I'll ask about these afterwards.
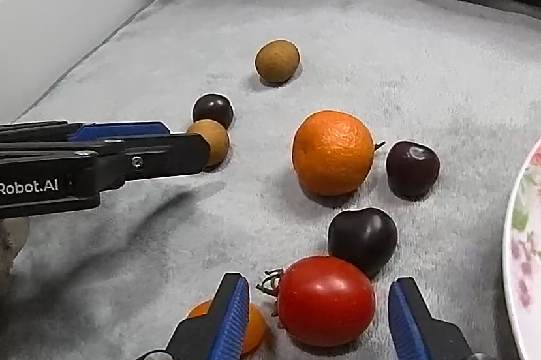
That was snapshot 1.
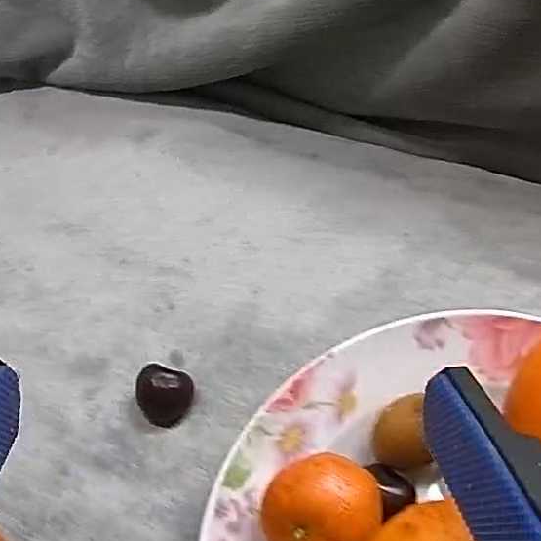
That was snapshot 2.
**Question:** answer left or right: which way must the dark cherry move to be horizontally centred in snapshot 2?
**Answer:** right

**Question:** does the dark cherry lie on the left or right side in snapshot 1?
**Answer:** right

